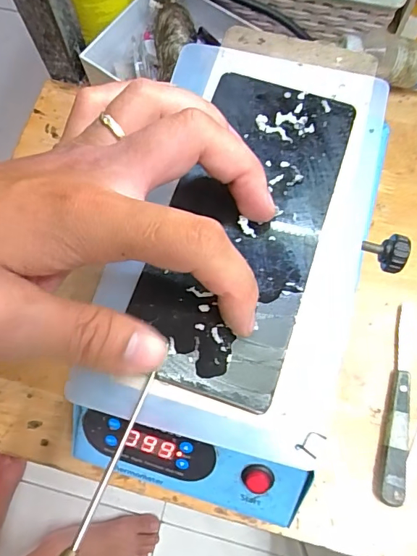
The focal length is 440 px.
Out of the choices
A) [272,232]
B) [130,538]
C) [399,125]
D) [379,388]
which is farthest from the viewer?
[130,538]

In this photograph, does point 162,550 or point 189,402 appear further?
point 162,550

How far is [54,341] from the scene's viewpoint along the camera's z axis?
0.16 metres

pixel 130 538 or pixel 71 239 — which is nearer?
pixel 71 239

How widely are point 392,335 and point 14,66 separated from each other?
139.4cm

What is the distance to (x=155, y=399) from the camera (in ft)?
0.59

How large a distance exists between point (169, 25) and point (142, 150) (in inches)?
8.38

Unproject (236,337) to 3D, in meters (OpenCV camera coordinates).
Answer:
(0.012, 0.025, 0.184)

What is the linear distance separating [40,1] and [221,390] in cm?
30.1

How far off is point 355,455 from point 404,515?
0.149ft

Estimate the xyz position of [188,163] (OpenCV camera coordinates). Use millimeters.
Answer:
(-8, -45, 175)

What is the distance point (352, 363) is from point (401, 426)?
0.05 metres

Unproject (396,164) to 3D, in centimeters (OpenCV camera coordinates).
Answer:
(14.8, -8.9, 34.9)

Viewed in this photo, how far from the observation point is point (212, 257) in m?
0.15

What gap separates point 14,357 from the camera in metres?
0.15

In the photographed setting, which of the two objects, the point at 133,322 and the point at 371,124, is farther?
the point at 371,124

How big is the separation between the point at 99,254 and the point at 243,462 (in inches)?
5.82

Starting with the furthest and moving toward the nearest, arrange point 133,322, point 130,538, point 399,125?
point 130,538, point 399,125, point 133,322

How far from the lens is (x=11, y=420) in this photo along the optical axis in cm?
31.0

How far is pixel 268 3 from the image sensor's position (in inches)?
13.10

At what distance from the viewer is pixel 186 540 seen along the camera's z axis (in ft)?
2.98

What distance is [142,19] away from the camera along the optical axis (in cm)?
36.4

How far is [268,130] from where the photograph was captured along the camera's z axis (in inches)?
8.27
